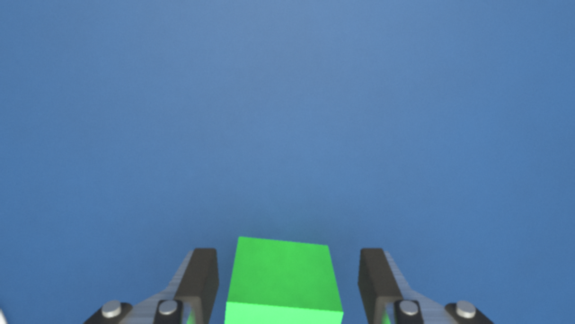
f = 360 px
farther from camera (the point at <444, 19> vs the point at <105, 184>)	The point at <105, 184>
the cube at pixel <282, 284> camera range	16 centimetres
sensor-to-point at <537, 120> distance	17 centimetres
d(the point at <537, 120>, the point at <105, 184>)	21 centimetres
